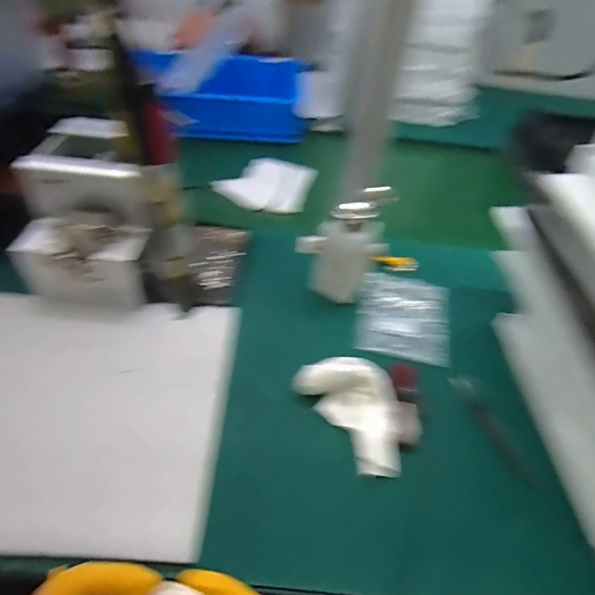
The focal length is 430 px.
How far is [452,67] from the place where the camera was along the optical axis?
837 mm

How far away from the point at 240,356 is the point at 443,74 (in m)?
0.70

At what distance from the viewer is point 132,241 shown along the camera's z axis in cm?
46.8

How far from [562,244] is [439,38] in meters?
0.57

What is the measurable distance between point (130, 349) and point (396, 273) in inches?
13.92

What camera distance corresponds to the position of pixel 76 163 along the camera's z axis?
44.2cm

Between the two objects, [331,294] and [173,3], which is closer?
[331,294]

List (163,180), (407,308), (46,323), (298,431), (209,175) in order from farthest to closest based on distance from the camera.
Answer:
1. (209,175)
2. (407,308)
3. (46,323)
4. (298,431)
5. (163,180)

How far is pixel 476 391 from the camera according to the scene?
462 mm

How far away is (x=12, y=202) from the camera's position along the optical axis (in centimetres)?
51.4

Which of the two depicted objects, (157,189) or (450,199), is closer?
(157,189)

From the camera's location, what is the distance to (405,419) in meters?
0.42

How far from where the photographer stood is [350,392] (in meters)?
0.44

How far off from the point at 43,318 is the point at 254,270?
24.5 centimetres

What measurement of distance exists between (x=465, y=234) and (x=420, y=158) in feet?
0.58

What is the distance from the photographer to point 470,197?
2.698 ft

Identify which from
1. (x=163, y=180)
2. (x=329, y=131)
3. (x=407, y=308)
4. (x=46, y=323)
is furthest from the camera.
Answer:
(x=329, y=131)

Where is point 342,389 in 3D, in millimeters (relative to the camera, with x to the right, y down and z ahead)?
(46, 94, 442)

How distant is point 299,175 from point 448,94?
18.16 inches

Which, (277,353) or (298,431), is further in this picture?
(277,353)

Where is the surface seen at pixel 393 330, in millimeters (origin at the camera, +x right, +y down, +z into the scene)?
(116, 40, 519)

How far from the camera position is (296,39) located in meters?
0.89

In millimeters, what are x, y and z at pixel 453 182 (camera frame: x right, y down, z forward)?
(292, -215, 805)
